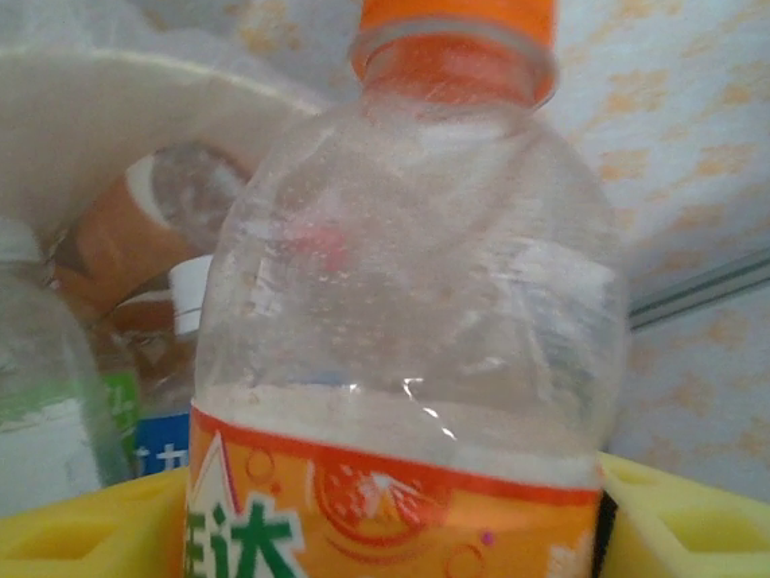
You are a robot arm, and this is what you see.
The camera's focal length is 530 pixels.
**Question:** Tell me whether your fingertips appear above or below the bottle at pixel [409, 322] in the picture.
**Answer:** The fingertips appear below the bottle at pixel [409, 322] in the picture.

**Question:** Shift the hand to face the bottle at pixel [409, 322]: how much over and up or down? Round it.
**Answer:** It needs 0 cm to the right and 4 cm up.

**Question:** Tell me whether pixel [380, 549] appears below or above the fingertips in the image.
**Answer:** In the image, pixel [380, 549] is below the fingertips.

